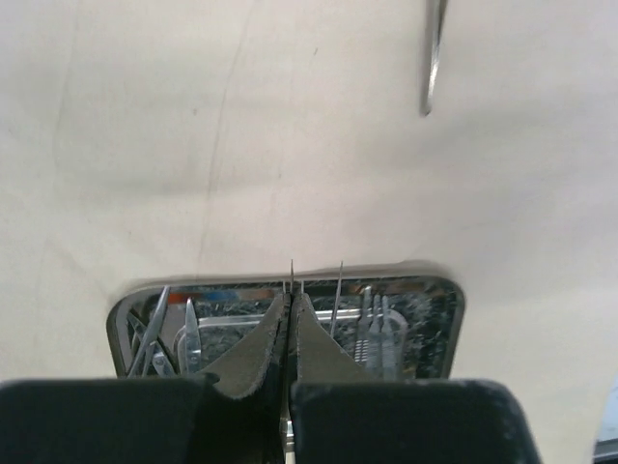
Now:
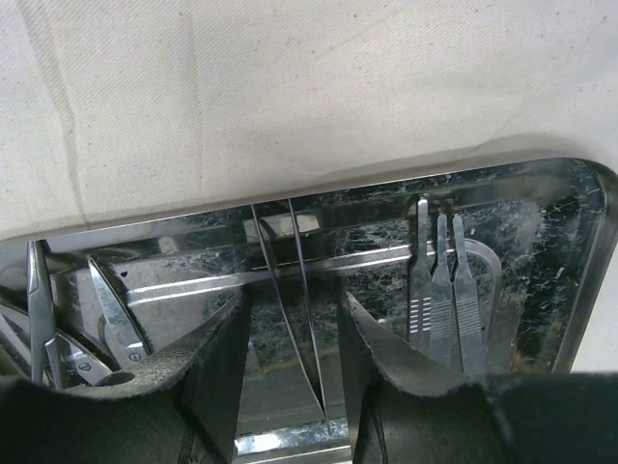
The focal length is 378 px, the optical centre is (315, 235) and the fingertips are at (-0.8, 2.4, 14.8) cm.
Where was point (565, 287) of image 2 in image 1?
[441, 343]
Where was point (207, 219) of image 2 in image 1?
[258, 285]
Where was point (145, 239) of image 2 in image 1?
[222, 291]
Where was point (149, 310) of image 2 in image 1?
[209, 331]
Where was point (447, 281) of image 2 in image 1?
[377, 332]
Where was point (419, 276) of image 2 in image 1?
[362, 328]
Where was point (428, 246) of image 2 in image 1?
[368, 312]
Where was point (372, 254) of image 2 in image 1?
[339, 312]
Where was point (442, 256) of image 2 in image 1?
[375, 318]
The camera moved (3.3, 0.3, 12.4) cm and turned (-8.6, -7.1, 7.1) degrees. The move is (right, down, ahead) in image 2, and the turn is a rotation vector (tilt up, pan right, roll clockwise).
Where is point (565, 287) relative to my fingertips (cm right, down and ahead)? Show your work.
Same point in image 1: (441, 343)
Lens distortion: small
Without the rotation = (441, 343) rotated by (8.6, 7.1, -7.1) degrees = (500, 268)
Disparity in x = 500 - 565 = -65 px
Pixels from centre = 500 - 315 = 185 px
Depth = (focal length * move right - pixels from centre * move ahead) / disparity = (378 * 3.3 - 185 * 12.4) / (-65) = (1247.4 - 2294) / (-65) = -1046.6 / (-65) = 16.1 cm
Right of the camera = (x - centre x) * depth / focal length = (565 - 315) * 16.1 / 378 = 10.6 cm
Down from the camera = (y - centre y) * depth / focal length = (287 - 235) * 16.1 / 378 = 2.2 cm
Offset = (right, down, depth) - fingertips = (10.6, 2.2, 16.1) - (-0.8, 2.4, 14.8) = (11.4, -0.2, 1.3) cm
Is that point where the fingertips would close? no
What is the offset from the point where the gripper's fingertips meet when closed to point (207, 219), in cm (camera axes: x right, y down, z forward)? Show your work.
Same point in image 1: (258, 285)
Lens distortion: small
Without the rotation = (258, 285) rotated by (8.6, 7.1, -7.1) degrees = (309, 231)
Disparity in x = 309 - 207 = 102 px
Pixels from centre = 309 - 315 = -6 px
Depth = (focal length * move right - pixels from centre * move ahead) / disparity = (378 * 3.3 - (-6) * 12.4) / 102 = (1247.4 - (-74.4)) / 102 = 1321.8 / 102 = 13.0 cm
Right of the camera = (x - centre x) * depth / focal length = (207 - 315) * 13.0 / 378 = -3.7 cm
Down from the camera = (y - centre y) * depth / focal length = (219 - 235) * 13.0 / 378 = -0.6 cm
Offset = (right, down, depth) - fingertips = (-3.7, -0.6, 13.0) - (-0.8, 2.4, 14.8) = (-2.9, -3.0, -1.8) cm
Is that point where the fingertips would close? no
